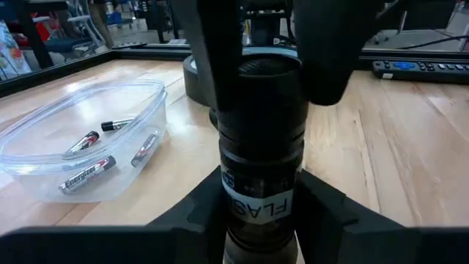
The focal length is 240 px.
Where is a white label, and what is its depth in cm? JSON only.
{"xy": [258, 211], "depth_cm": 7.6}
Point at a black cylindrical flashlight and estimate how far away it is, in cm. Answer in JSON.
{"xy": [261, 127], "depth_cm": 6.4}
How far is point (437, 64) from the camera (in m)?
0.341
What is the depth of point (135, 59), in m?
0.546
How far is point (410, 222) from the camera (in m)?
0.144
